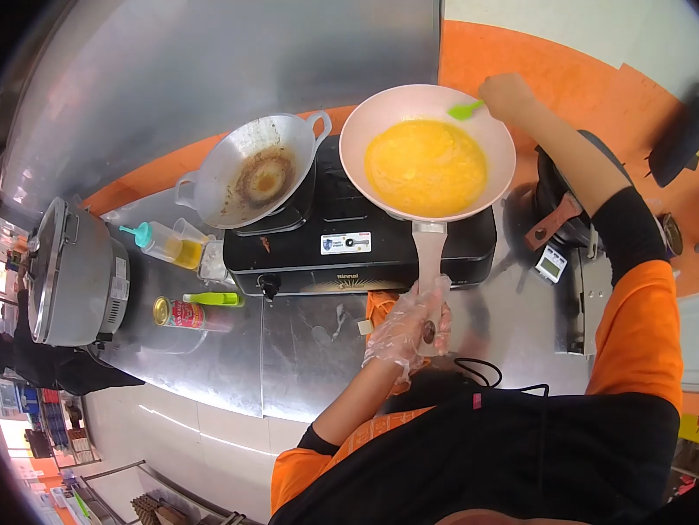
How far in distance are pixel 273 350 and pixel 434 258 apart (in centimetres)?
43.8

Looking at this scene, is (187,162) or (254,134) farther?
(187,162)

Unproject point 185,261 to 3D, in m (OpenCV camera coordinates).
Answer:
(-0.501, -0.009, 0.711)

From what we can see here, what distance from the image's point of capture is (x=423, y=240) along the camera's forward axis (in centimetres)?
38.0

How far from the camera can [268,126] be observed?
0.54 m

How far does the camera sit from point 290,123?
1.704 feet

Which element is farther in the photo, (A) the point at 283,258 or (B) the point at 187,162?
(B) the point at 187,162

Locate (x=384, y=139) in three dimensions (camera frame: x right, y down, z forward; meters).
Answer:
(0.066, -0.247, 0.500)

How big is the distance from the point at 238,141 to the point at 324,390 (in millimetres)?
601

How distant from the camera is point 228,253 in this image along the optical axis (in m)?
0.58

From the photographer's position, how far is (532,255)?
55.2cm

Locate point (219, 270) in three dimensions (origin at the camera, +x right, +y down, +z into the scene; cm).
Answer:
(-33.6, 1.8, 64.1)

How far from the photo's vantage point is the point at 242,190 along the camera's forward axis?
0.57 meters

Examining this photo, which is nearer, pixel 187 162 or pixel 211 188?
pixel 211 188

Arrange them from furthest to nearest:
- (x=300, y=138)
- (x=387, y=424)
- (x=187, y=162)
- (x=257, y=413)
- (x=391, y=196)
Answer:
(x=187, y=162)
(x=257, y=413)
(x=300, y=138)
(x=391, y=196)
(x=387, y=424)

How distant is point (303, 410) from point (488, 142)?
681 mm

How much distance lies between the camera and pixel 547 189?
1.456 feet

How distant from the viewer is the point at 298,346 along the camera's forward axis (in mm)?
593

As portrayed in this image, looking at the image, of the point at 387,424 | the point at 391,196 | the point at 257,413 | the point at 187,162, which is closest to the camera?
the point at 387,424

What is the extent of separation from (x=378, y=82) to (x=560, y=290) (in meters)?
0.73

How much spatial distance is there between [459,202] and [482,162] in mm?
105

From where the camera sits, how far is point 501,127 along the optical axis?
1.278ft

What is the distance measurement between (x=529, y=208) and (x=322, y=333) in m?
0.60
